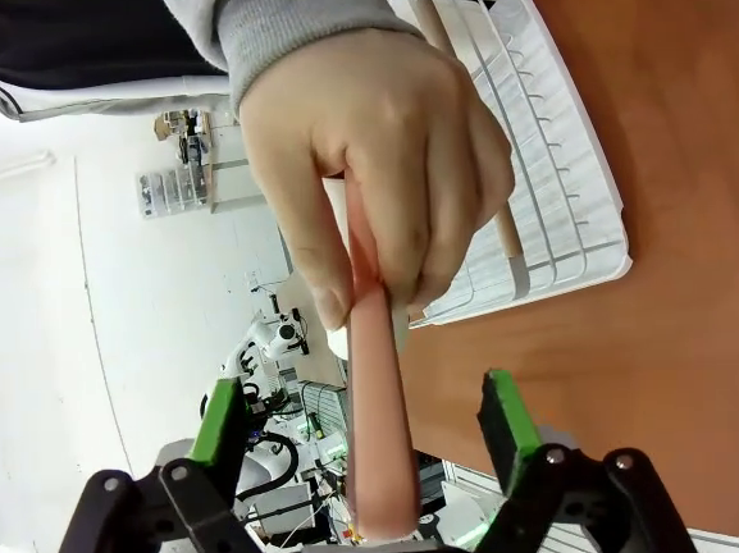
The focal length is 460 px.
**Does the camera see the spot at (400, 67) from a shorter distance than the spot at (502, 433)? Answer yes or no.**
no

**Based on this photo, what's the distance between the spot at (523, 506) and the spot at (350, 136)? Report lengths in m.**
0.139 m

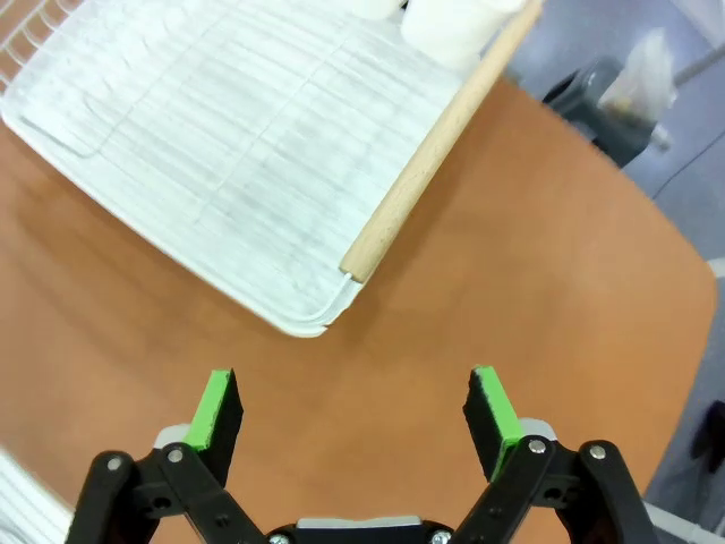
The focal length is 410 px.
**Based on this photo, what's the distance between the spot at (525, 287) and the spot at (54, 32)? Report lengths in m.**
0.583 m

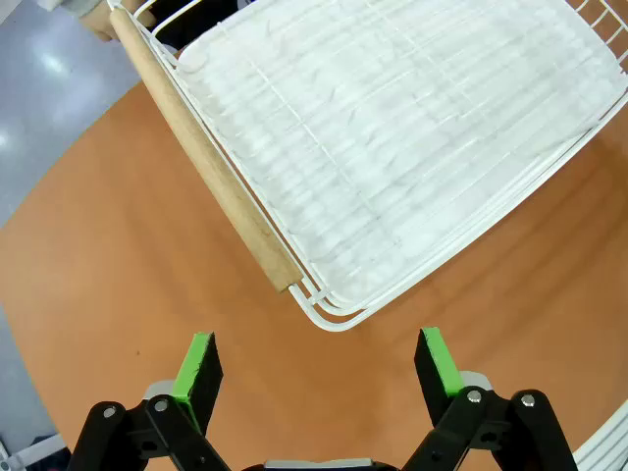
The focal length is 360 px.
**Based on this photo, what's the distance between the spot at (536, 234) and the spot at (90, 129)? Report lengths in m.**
0.476 m

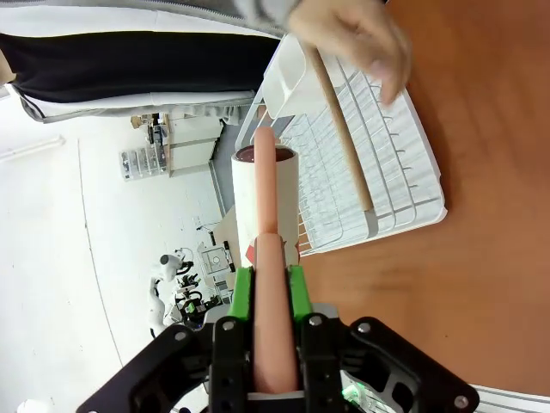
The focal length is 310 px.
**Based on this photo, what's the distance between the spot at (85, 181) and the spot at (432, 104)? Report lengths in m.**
5.939 m

